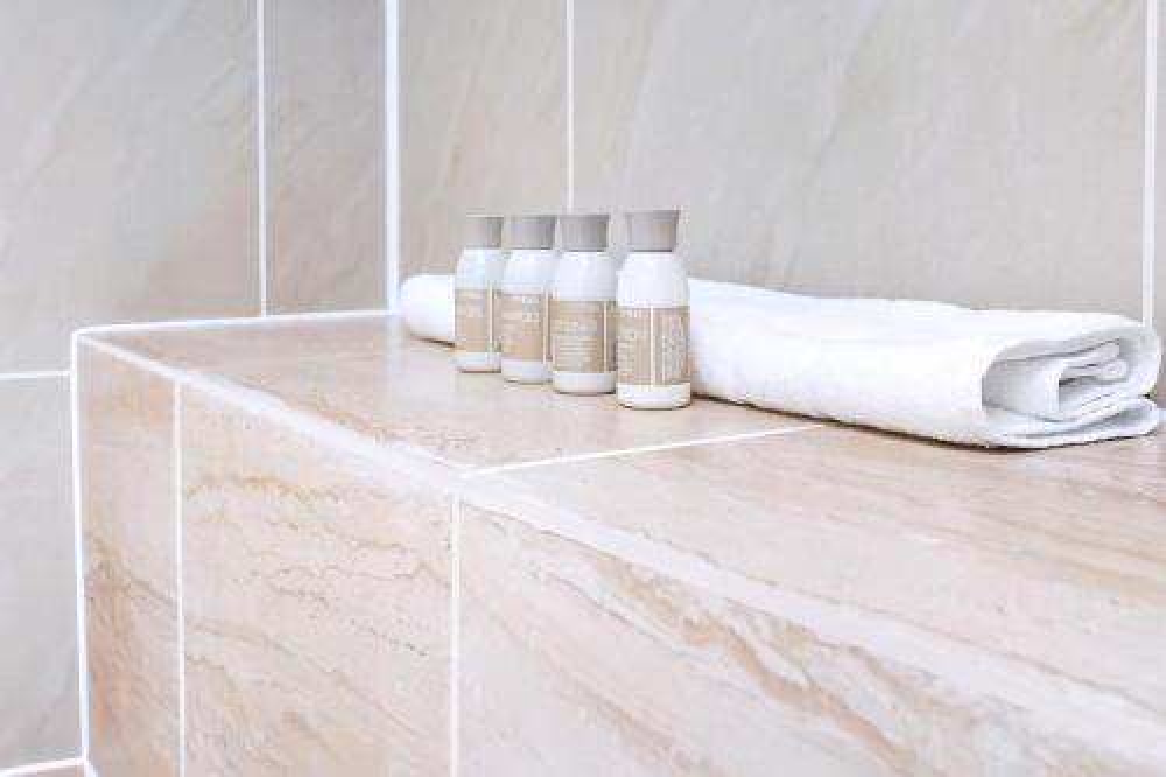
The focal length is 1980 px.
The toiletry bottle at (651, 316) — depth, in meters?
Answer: Roughly 0.987 meters.
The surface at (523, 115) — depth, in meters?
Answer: Roughly 1.405 meters.
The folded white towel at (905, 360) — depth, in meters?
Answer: Roughly 0.907 meters.
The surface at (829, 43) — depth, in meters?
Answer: Roughly 1.110 meters.
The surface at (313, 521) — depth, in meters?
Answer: Roughly 0.968 meters.
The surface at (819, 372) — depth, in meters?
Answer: Roughly 0.944 meters.
